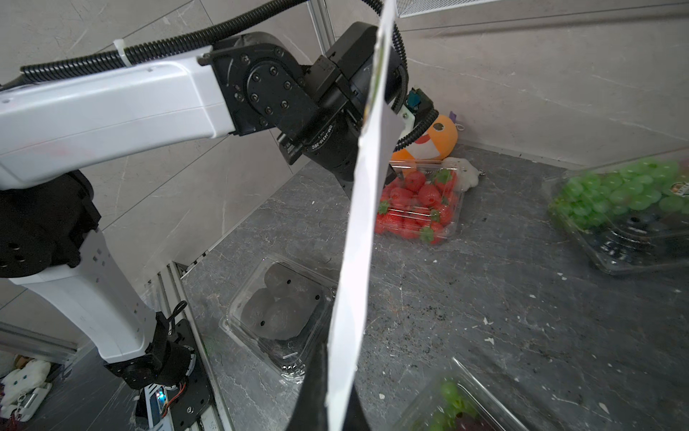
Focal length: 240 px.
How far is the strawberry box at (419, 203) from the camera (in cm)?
47.7
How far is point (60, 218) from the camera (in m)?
0.23
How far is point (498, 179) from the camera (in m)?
0.49
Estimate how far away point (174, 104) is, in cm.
17.7
